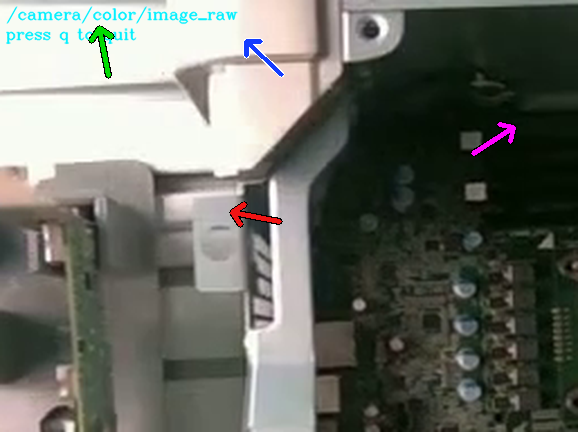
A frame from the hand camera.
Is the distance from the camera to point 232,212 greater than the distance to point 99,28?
No.
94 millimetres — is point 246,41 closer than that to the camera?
No.
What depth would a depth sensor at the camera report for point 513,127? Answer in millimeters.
~361 millimetres.
